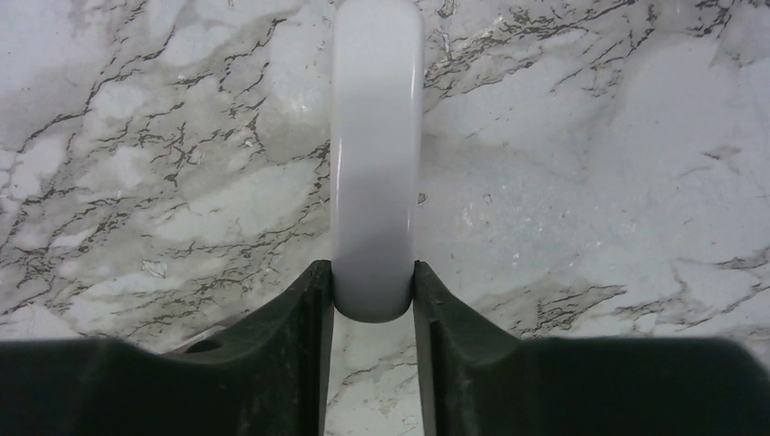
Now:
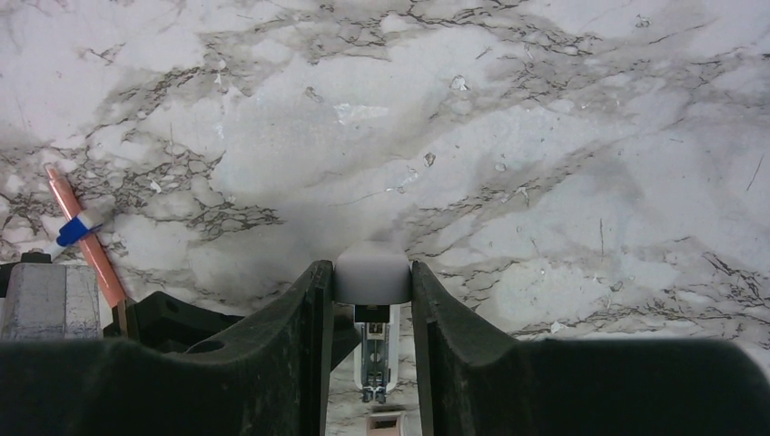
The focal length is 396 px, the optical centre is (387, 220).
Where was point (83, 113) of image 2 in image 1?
out of view
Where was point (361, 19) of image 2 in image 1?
out of view
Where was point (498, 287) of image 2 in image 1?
[272, 75]
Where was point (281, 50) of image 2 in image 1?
out of view
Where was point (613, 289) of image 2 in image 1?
[443, 14]
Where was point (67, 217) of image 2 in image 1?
out of view
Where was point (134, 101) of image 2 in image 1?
out of view
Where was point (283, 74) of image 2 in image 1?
out of view
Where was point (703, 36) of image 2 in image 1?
out of view
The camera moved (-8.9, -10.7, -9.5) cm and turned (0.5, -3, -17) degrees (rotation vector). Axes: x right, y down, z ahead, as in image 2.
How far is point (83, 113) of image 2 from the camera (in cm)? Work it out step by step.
In image 1: out of view, so can't triangulate
Depth by eye ≈ 26.0 cm
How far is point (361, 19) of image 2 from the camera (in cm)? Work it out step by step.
In image 1: out of view, so can't triangulate
Depth by eye ≈ 22.2 cm
